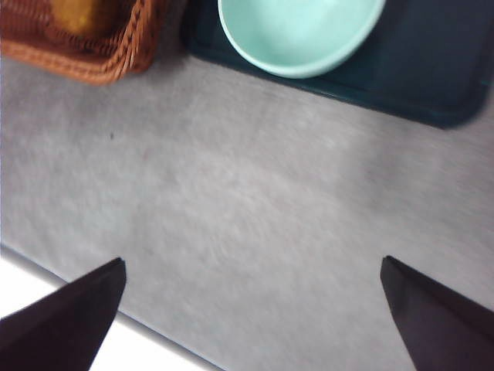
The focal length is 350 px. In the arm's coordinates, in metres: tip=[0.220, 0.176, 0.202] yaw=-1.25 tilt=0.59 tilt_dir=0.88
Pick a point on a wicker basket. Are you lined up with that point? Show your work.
Wicker basket: at (33, 40)
Going straight down, the gripper lands at: (324, 244)
Offset right in the picture ≈ -0.276 m
Offset up in the picture ≈ 0.197 m
Picture right, in the arm's axes = (cos(yaw), sin(yaw)) = (cos(-1.25), sin(-1.25)) = (0.315, -0.949)
Picture up, in the arm's axes = (-sin(yaw), cos(yaw)) = (0.949, 0.315)
Move = offset right · picture right + offset up · picture up = -0.276 · (0.315, -0.949) + 0.197 · (0.949, 0.315) = (0.100, 0.324) m
New position = tip + move = (0.220, 0.176) + (0.100, 0.324) = (0.320, 0.500) m
Length of the move = √(0.100² + 0.324²) = 0.339 m
Lined up (within 0.02 m)? 0.339 ≥ 0.02, so no
